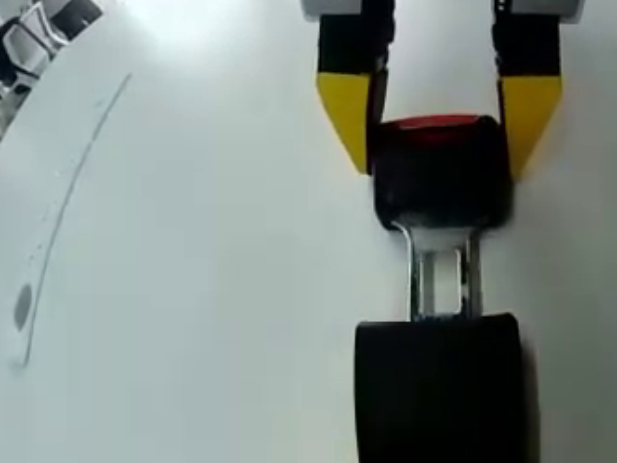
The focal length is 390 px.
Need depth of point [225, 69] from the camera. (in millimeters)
Roughly 262 millimeters.
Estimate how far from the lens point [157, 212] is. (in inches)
Roughly 8.6 inches.
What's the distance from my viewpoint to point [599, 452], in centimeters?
Roughly 8.6 centimeters.
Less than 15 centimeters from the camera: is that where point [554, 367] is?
Yes.
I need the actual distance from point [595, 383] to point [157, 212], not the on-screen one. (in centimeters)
Roughly 22.6 centimeters.
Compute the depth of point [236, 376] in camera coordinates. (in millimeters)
Roughly 152 millimeters.
